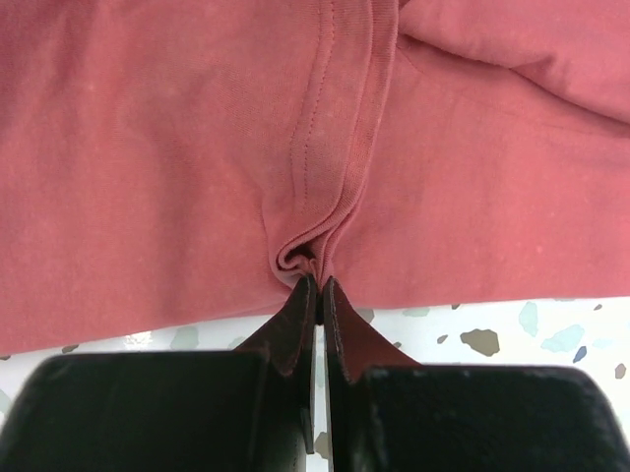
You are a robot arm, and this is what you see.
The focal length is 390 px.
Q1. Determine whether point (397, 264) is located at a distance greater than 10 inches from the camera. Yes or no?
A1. No.

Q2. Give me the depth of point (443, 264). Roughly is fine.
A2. 7 inches.

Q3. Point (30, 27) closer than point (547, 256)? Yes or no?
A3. Yes.

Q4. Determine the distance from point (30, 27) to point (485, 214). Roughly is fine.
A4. 8 inches.

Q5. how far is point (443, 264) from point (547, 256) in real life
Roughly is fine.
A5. 2 inches.

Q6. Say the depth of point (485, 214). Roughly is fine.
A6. 7 inches.

